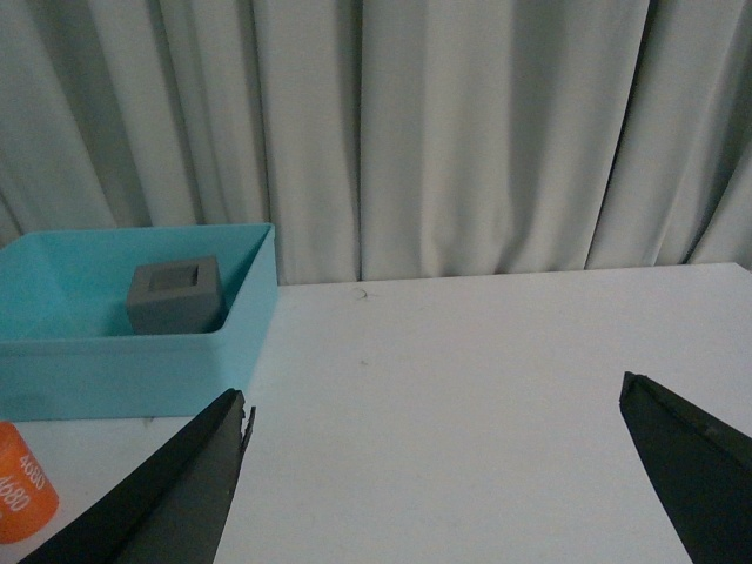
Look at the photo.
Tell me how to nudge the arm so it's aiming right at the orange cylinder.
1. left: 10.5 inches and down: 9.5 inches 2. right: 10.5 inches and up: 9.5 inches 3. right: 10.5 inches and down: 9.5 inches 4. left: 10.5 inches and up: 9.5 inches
1
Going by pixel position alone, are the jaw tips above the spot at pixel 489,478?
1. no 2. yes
2
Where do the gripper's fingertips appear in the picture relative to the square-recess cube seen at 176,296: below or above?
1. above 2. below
2
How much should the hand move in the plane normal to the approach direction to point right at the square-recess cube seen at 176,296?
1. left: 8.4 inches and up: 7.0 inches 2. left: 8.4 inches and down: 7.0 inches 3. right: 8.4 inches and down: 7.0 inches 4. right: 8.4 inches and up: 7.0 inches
2
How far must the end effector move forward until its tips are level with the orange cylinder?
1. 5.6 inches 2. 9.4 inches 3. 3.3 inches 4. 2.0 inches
1
